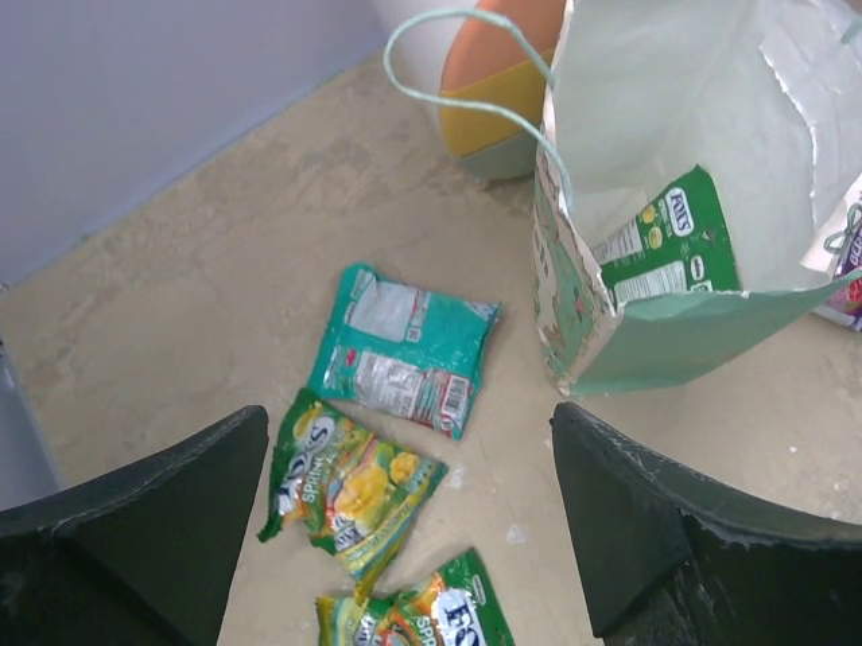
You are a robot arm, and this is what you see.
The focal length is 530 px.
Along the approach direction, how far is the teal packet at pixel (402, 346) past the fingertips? 8.9 inches
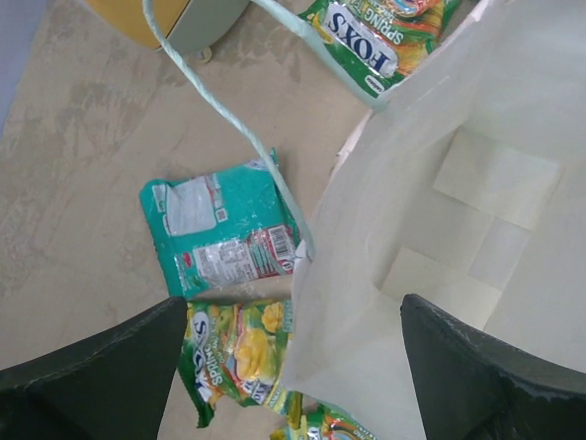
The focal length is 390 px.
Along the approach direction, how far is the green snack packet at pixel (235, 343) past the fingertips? 3.8 inches
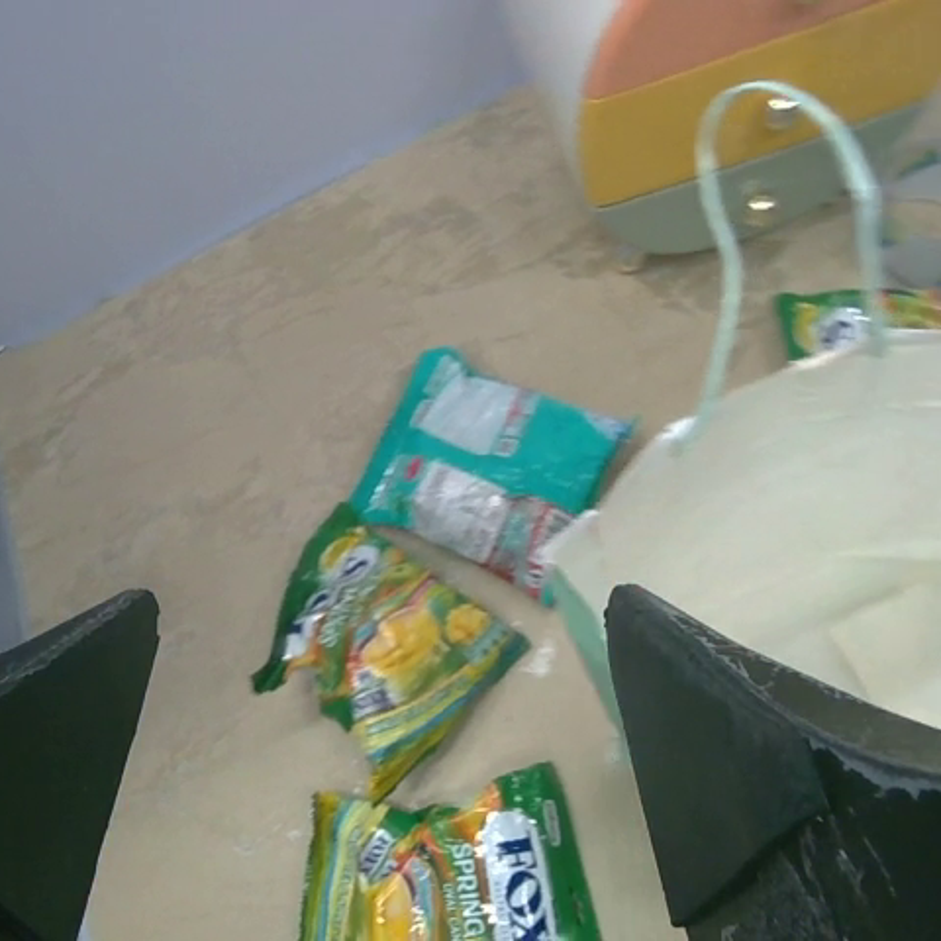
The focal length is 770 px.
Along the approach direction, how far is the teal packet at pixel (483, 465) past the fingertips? 10.0 inches
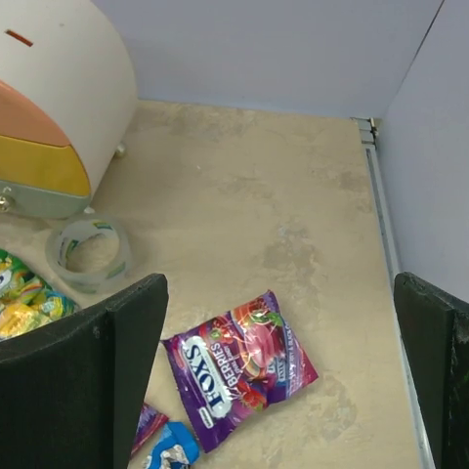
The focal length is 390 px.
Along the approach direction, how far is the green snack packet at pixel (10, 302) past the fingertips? 5.1 inches
